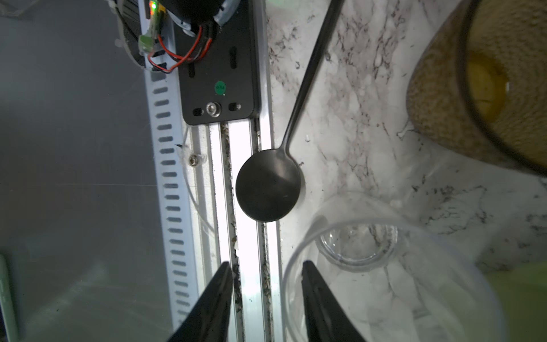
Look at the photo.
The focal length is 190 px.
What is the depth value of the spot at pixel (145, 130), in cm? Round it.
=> 20 centimetres
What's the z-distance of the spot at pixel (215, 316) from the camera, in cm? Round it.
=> 6 centimetres
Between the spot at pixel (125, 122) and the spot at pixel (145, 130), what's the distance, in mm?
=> 28 millimetres
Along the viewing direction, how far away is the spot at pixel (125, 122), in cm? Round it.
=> 21 centimetres
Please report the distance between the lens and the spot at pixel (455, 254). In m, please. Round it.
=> 0.13 metres
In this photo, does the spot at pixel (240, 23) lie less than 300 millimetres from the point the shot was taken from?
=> yes
